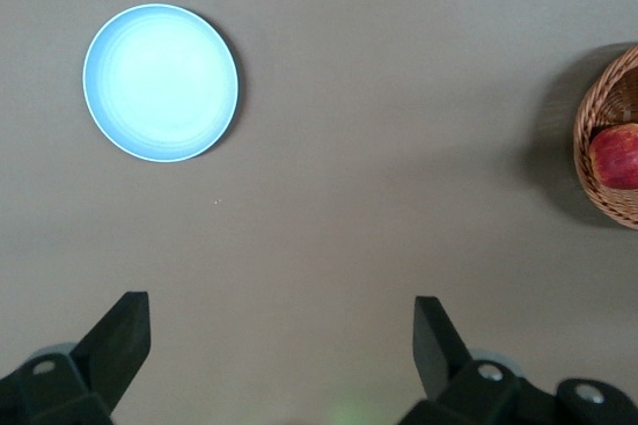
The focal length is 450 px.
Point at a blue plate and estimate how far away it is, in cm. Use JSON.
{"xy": [159, 71], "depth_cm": 58.2}
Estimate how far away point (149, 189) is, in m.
0.620
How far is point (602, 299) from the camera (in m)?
0.631
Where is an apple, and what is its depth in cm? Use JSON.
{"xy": [627, 161], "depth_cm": 47.0}
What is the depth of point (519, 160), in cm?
59.8
